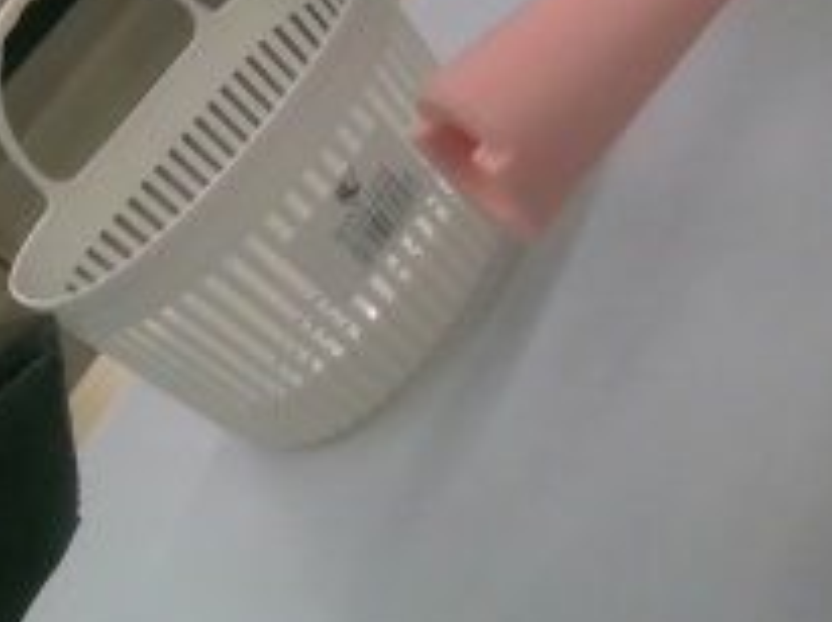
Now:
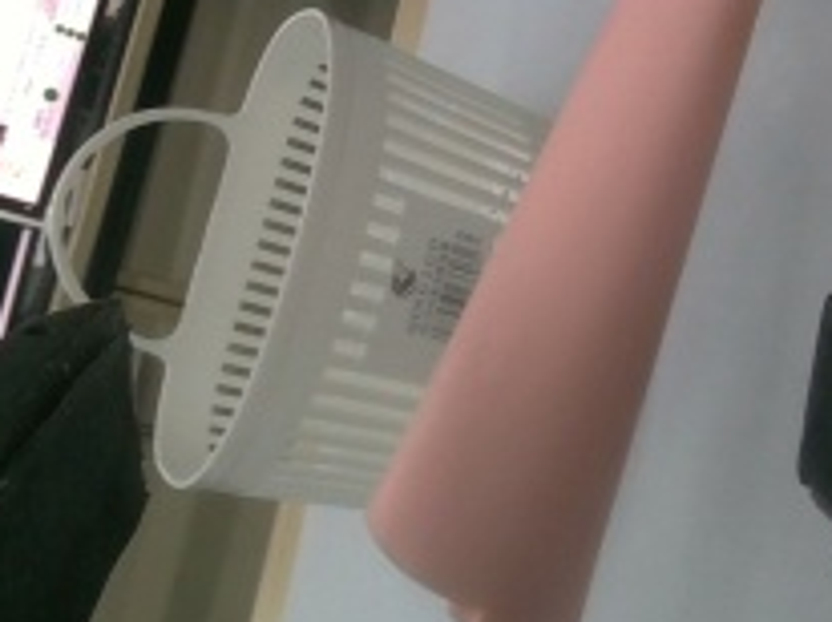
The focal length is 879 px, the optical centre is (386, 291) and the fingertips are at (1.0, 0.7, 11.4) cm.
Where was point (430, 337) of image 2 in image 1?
[348, 251]
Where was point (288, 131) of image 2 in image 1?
[263, 36]
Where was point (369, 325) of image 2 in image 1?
[305, 213]
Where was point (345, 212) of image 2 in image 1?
[322, 109]
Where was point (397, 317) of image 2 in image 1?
[330, 218]
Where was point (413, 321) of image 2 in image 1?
[341, 229]
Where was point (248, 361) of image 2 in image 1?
[143, 218]
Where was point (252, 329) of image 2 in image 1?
[157, 193]
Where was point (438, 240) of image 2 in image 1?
[387, 169]
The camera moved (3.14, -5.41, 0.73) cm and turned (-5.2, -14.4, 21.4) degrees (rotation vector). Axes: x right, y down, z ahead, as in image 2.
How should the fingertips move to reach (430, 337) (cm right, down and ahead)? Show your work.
Match in image 1: (348, 251)
Lens distortion: small
Without the rotation = (348, 251) rotated by (5.2, 14.4, -21.4) degrees = (539, 146)
Disparity in y = 146 − 337 = -191 px
Pixels from centre = 146 − 291 = -145 px
Depth = (focal length × move down − pixels from centre × move ahead) / disparity = (879 × (-5.41) − (-145) × 0.73) / (-191) = (-4755.39 − (-105.85)) / (-191) = -4649.54 / (-191) = 24.3 cm
Right of the camera = (x − centre x) × depth / focal length = (430 − 386) × 24.3 / 879 = 1.2 cm
Down from the camera = (y − centre y) × depth / focal length = (337 − 291) × 24.3 / 879 = 1.3 cm
From the fingertips = (right, down, depth) − fingertips = (1.2, 1.3, 24.3) − (1.0, 0.7, 11.4) = (0.2, 0.6, 12.9) cm
Would closing now pinch that exact spot? no
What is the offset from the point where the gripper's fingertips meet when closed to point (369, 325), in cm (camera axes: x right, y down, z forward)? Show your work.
Match in image 1: (305, 213)
Lens distortion: small
Without the rotation = (305, 213) rotated by (5.2, 14.4, -21.4) degrees = (484, 127)
Disparity in y = 127 − 325 = -198 px
Pixels from centre = 127 − 291 = -164 px
Depth = (focal length × move down − pixels from centre × move ahead) / disparity = (879 × (-5.41) − (-164) × 0.73) / (-198) = (-4755.39 − (-119.72)) / (-198) = -4635.67 / (-198) = 23.4 cm
Right of the camera = (x − centre x) × depth / focal length = (369 − 386) × 23.4 / 879 = -0.5 cm
Down from the camera = (y − centre y) × depth / focal length = (325 − 291) × 23.4 / 879 = 0.9 cm
From the fingertips = (right, down, depth) − fingertips = (-0.5, 0.9, 23.4) − (1.0, 0.7, 11.4) = (-1.5, 0.2, 12.0) cm
Would closing now pinch that exact spot? no
